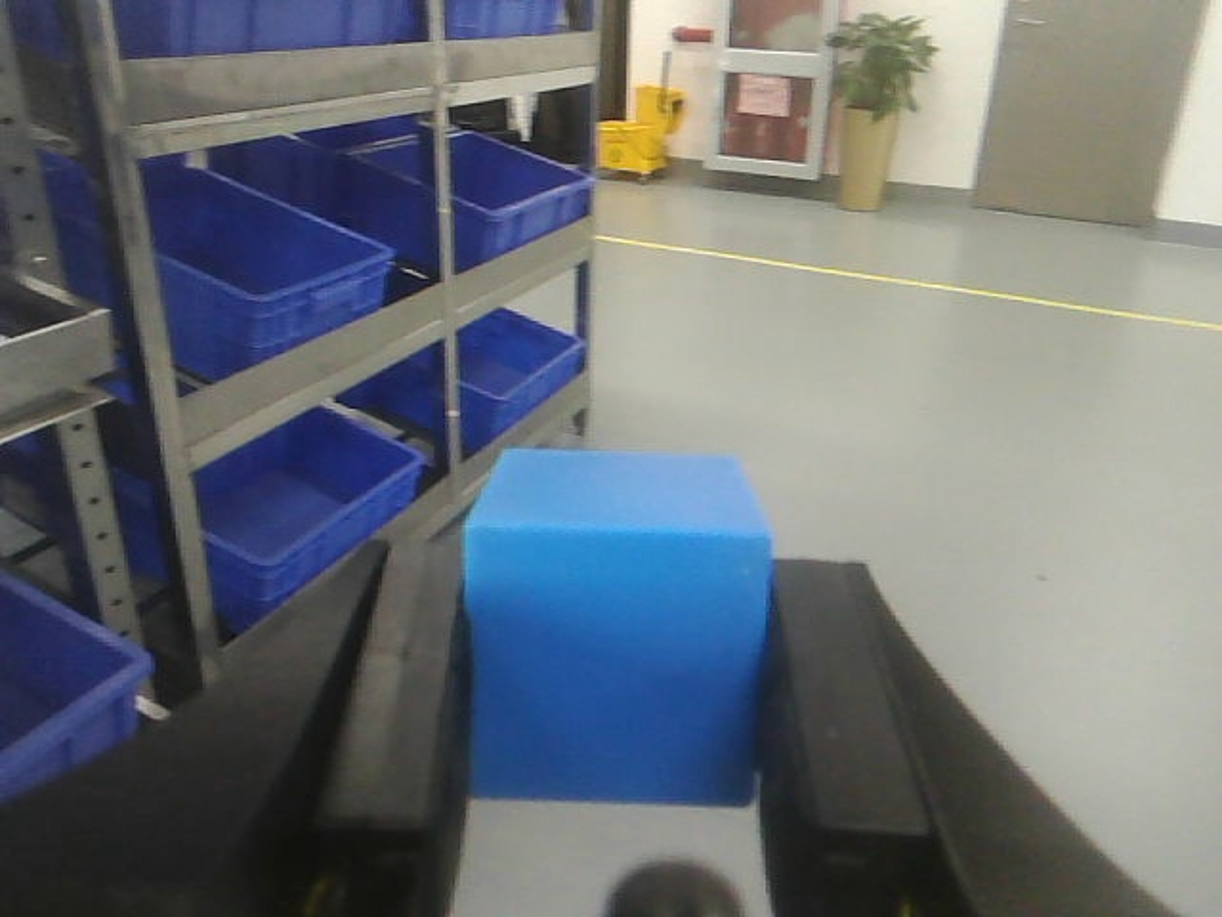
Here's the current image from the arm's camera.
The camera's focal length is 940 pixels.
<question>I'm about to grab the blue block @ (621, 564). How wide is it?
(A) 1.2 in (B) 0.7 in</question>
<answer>(A) 1.2 in</answer>
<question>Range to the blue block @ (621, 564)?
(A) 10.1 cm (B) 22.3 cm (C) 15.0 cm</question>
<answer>(A) 10.1 cm</answer>
